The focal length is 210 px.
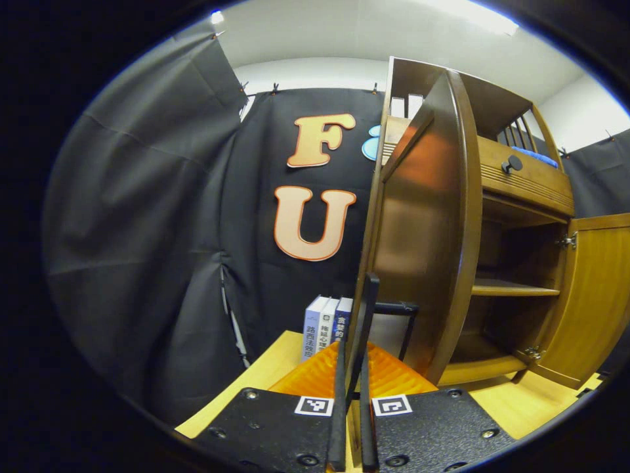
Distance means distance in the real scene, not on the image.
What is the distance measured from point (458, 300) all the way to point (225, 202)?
3.100 feet

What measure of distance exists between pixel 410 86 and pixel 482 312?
1066 mm

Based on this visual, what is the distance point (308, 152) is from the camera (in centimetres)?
82.5

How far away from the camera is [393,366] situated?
0.275ft

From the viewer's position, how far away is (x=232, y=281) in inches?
35.33

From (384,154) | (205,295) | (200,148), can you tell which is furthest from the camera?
(205,295)

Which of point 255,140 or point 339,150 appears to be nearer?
point 339,150

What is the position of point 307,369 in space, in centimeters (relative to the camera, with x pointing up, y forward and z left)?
(-7.7, 8.8, 0.7)

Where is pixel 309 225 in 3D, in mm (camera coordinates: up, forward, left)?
(50, 813, 23)

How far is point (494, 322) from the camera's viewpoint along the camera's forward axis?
0.51 meters

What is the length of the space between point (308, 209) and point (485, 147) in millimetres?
649

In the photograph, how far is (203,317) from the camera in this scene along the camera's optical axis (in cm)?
73.0

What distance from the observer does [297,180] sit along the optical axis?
83.5cm

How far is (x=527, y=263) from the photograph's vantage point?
0.40 m

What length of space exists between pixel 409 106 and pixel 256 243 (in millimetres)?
823

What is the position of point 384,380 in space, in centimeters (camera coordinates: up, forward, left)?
(-7.7, 7.3, -2.9)

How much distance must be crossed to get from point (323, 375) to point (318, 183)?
79.2 centimetres

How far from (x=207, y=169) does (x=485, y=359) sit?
1272 mm

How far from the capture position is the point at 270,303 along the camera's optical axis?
90.6 centimetres

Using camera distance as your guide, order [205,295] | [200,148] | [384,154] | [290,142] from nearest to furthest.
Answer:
[384,154]
[200,148]
[205,295]
[290,142]

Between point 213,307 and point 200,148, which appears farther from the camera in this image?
point 213,307

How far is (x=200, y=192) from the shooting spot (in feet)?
2.47

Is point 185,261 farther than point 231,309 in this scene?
No
